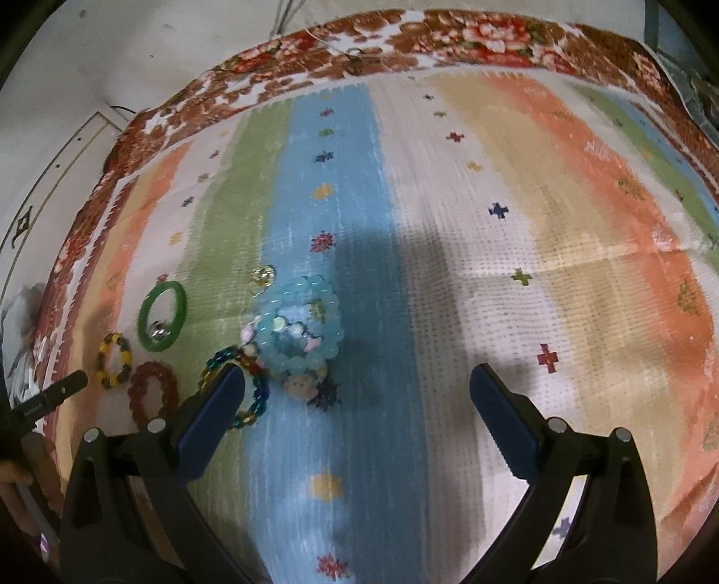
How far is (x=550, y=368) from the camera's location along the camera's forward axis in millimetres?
135

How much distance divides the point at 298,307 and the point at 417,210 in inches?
4.67

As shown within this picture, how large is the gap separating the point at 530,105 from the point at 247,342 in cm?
44.8

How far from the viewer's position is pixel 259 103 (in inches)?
16.78

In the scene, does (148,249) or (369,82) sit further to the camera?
(369,82)

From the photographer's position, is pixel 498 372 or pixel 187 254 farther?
pixel 187 254

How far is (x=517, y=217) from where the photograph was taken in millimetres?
188

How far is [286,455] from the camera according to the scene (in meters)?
0.146

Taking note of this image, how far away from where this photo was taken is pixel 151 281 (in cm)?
25.4

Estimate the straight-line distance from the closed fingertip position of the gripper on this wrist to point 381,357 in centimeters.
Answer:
3.8

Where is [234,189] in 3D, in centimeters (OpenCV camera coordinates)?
(-14.9, -12.0, 28.9)

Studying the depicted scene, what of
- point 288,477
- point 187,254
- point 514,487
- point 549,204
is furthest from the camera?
point 187,254

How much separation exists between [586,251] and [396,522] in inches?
9.06

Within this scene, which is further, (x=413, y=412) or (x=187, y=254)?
(x=187, y=254)

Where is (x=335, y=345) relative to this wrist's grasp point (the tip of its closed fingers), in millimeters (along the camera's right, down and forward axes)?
(-17, -1, 46)

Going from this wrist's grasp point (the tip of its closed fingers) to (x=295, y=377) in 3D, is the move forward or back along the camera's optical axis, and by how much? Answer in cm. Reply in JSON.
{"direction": "forward", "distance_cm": 4.1}

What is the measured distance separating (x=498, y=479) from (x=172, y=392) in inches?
9.74

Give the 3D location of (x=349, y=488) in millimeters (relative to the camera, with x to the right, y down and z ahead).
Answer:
(-6, 114, 129)

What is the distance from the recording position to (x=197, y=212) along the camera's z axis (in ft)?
0.946

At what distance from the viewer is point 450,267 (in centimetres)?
18.2

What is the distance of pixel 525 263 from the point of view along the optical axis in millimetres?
170

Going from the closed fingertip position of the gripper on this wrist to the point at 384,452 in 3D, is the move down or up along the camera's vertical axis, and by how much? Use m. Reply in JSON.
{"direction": "down", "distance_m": 0.055}

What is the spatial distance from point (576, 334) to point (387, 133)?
0.271 metres

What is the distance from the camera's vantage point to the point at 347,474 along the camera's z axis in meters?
0.134

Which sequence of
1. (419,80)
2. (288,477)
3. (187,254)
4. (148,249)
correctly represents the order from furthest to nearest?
(419,80)
(148,249)
(187,254)
(288,477)

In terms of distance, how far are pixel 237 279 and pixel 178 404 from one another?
122 mm

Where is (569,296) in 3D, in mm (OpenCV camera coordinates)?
(146, 4, 151)
